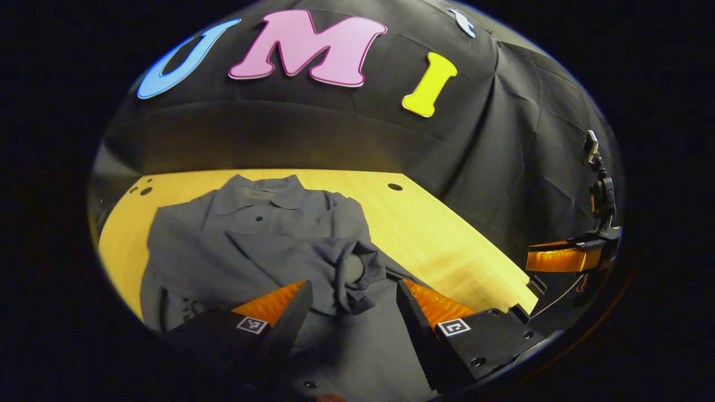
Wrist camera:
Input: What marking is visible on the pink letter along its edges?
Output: A darker outline
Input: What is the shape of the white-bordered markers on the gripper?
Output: Square
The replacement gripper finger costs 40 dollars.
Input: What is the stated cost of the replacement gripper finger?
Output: The replacement gripper finger costs 40 dollars.
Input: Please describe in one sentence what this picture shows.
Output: A dark collared shirt lies partly folded on a light wooden table in front of a gripper's two jaws, with large colourful letters on a black cloth backdrop behind it.
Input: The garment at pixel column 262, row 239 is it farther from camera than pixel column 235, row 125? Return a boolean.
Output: false
